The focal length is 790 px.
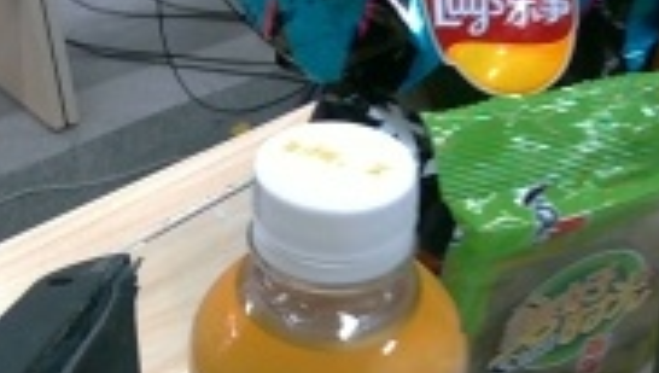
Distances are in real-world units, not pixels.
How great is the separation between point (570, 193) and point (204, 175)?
27.9cm

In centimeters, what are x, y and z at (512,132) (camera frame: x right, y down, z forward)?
(4.5, -1.3, 19.5)

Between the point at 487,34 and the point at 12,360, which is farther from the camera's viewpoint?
the point at 487,34

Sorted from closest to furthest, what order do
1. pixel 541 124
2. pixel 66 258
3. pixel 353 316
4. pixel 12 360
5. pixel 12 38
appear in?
pixel 12 360
pixel 353 316
pixel 541 124
pixel 66 258
pixel 12 38

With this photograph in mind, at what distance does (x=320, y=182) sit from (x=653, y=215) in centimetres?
11.9

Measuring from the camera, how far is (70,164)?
162.0cm

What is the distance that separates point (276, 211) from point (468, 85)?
10.9 cm

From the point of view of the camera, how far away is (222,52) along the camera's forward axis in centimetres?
204.6

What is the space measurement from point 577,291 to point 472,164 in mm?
67

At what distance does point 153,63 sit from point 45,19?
1.453 feet

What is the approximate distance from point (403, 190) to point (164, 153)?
157.3 centimetres

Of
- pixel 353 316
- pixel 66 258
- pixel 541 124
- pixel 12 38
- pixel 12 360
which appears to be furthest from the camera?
pixel 12 38

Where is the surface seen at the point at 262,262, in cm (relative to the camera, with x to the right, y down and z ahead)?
(-1.2, 1.4, 14.5)

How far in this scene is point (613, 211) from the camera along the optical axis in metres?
0.205

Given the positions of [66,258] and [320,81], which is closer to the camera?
[320,81]

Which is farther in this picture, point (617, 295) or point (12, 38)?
point (12, 38)

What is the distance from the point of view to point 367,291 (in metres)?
0.143

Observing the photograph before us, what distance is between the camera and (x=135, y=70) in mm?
1968

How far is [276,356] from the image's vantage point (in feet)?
0.483

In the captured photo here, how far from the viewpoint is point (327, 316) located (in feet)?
0.475

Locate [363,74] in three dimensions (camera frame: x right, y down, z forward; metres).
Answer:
(0.011, -0.034, 0.243)

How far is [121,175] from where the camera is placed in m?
1.602

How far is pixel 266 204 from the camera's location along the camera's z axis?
13.9 centimetres
